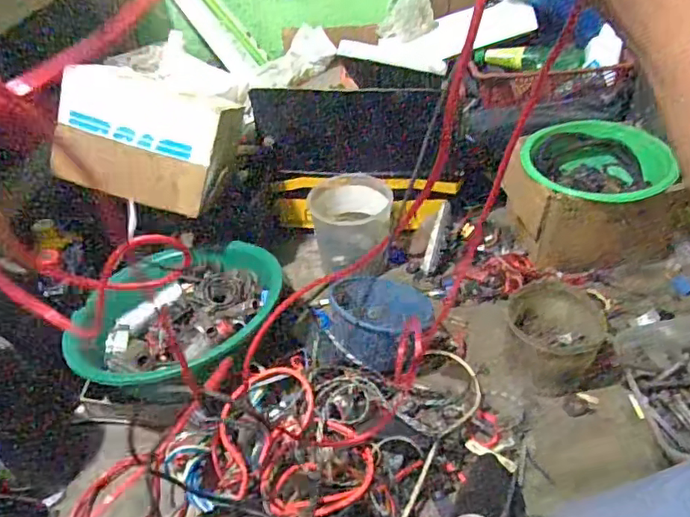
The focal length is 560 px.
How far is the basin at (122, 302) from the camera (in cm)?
95.8
